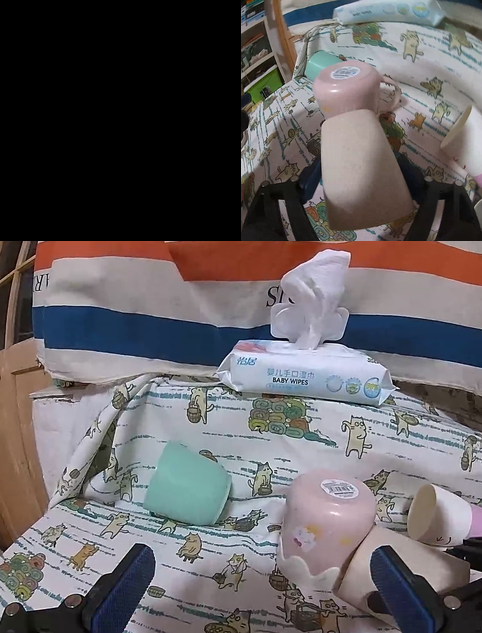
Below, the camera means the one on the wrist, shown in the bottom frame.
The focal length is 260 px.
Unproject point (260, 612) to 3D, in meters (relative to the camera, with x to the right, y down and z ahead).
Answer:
(0.014, 0.143, 0.174)

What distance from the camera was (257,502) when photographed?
0.336m

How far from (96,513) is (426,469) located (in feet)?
1.483

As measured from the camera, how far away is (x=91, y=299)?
26.8cm

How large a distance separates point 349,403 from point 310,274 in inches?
6.57

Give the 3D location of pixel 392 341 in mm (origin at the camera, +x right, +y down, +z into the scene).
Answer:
(224, -154, 322)

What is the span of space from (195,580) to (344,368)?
277mm

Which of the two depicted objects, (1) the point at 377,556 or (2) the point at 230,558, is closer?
(1) the point at 377,556

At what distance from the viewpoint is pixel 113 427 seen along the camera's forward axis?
0.311 metres

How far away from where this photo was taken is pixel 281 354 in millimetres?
284

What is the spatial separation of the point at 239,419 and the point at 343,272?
9.14 inches

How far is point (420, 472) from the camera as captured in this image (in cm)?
28.7

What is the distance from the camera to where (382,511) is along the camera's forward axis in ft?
1.081

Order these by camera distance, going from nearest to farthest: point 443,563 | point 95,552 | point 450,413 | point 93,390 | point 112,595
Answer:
point 112,595 < point 443,563 < point 95,552 < point 93,390 < point 450,413

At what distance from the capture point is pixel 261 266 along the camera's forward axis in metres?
0.294

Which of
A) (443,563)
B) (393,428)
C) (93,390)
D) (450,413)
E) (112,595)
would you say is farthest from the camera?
(450,413)

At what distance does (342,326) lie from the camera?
1.028 ft

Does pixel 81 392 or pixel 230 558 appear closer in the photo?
pixel 230 558

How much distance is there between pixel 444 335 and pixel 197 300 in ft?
1.202

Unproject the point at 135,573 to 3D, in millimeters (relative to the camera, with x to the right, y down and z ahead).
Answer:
(-43, 53, 86)

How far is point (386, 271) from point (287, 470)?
0.333m

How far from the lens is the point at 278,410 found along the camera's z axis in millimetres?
308

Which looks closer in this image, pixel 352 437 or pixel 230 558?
pixel 230 558
